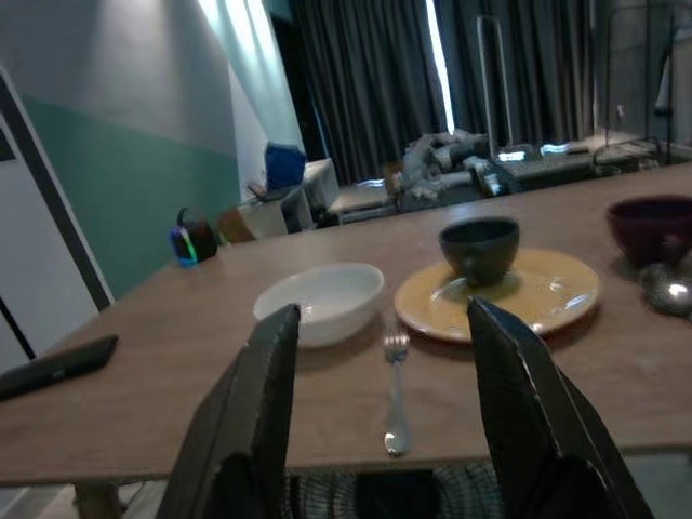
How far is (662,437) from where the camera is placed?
1.024ft

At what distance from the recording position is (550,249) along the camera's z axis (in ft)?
2.109

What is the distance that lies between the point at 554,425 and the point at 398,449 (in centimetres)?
30.7

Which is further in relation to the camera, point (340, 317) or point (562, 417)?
point (340, 317)

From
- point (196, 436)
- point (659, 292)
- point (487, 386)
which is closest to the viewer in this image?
point (196, 436)

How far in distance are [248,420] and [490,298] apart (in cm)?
48.6

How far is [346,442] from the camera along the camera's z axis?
376 millimetres

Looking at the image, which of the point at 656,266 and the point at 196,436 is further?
the point at 656,266

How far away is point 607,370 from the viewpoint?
386mm

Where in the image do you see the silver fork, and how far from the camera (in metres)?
(394, 389), 0.422 metres

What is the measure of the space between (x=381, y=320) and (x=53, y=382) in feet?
1.544

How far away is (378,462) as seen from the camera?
0.350 meters

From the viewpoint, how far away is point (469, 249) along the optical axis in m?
0.518

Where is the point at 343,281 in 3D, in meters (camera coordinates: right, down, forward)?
(-0.017, 0.027, 0.595)

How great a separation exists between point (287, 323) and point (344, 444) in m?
0.310

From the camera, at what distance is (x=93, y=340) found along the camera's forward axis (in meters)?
0.709

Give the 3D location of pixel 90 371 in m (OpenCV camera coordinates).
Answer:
(-0.374, 0.154, 0.623)

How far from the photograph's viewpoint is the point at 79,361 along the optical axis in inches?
24.43
